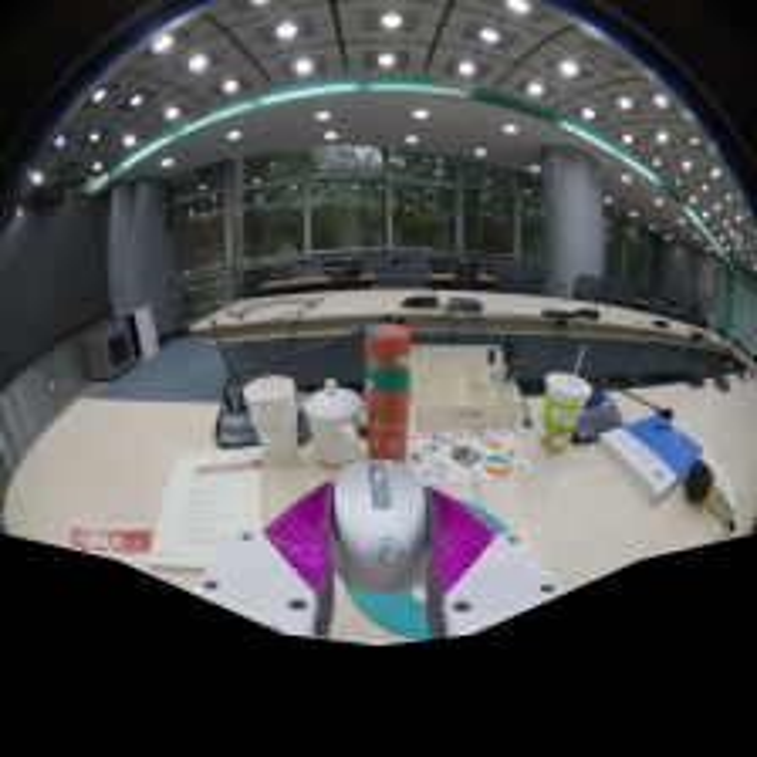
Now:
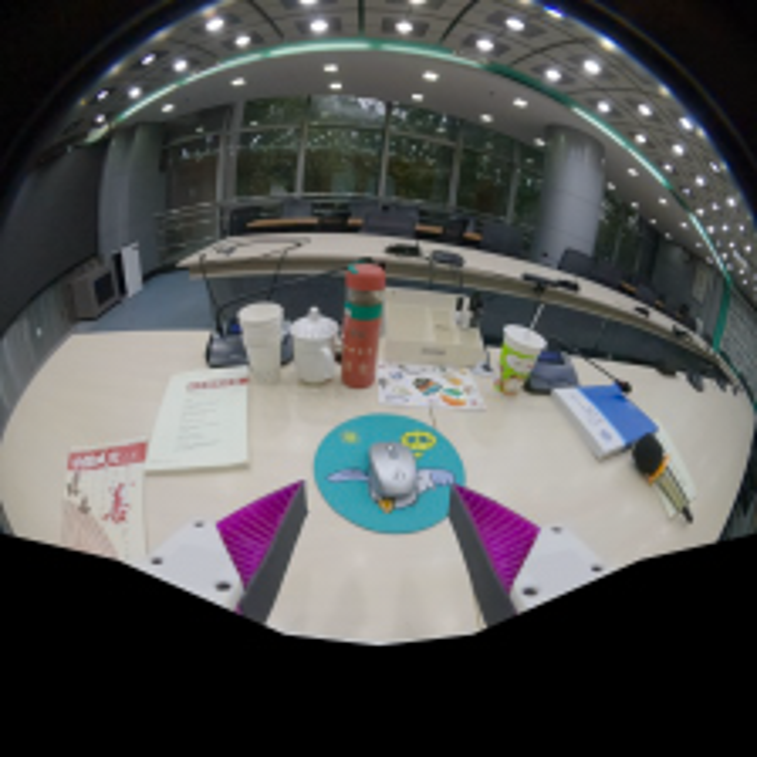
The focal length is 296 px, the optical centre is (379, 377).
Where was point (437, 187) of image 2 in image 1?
[443, 232]
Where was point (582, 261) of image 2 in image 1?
[595, 285]
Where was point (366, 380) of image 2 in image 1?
[397, 457]
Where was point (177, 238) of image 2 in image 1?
[190, 302]
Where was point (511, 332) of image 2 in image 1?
[554, 382]
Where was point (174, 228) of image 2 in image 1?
[187, 290]
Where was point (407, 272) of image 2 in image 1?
[426, 324]
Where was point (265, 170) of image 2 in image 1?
[273, 230]
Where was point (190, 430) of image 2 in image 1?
[199, 523]
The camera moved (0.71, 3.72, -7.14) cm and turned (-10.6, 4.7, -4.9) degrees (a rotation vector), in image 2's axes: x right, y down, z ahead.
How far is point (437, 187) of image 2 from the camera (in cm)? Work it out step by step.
Match in image 1: (443, 232)
Lens distortion: too large to triangulate
Estimated depth ≈ 442.3 cm
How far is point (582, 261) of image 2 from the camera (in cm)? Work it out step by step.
Match in image 1: (595, 285)
Lens distortion: too large to triangulate
Estimated depth ≈ 287.6 cm
